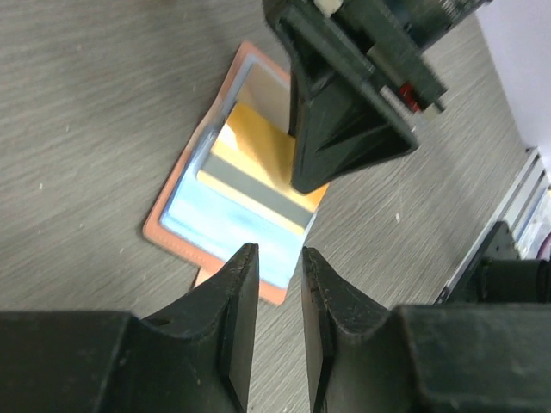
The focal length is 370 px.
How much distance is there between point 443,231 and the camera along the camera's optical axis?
1.281 feet

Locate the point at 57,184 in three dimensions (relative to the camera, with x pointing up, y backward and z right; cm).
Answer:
(1.1, -18.5, -10.8)

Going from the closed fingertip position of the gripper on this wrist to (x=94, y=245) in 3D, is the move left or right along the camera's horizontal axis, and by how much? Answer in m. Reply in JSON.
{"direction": "left", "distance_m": 0.094}

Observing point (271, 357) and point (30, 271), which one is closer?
point (30, 271)

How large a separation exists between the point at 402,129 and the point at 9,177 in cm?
18.7

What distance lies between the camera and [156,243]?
0.21 m

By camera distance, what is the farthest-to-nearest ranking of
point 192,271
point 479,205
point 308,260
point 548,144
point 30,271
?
point 548,144 > point 479,205 > point 192,271 > point 30,271 > point 308,260

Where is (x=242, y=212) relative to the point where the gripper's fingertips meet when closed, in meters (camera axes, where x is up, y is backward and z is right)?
(0.015, -0.083, -0.022)

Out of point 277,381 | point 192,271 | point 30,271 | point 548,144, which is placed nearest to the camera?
point 30,271

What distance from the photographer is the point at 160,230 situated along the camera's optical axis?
0.685 feet

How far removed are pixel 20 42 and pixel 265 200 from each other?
0.503ft

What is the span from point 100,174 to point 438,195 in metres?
0.33

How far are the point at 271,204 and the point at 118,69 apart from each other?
0.12 meters

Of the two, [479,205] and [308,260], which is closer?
[308,260]

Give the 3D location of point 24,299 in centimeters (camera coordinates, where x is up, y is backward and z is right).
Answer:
(-4.3, -17.1, -11.5)

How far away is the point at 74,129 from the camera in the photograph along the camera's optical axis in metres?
0.19

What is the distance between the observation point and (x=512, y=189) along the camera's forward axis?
51.1 cm

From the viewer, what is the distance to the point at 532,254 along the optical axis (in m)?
0.51

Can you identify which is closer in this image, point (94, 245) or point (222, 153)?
point (94, 245)

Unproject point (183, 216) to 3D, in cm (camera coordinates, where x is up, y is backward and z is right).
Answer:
(-0.6, -21.2, -5.2)

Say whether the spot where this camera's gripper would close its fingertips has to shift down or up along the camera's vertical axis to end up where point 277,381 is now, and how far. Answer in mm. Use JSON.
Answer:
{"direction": "down", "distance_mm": 97}

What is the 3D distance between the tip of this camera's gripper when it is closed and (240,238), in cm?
8.3

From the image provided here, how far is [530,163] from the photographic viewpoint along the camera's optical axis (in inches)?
22.25

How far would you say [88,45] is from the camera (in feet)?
0.67

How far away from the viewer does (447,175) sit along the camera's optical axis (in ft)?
1.34

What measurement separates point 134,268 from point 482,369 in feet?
0.64

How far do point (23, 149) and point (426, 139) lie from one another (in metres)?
0.36
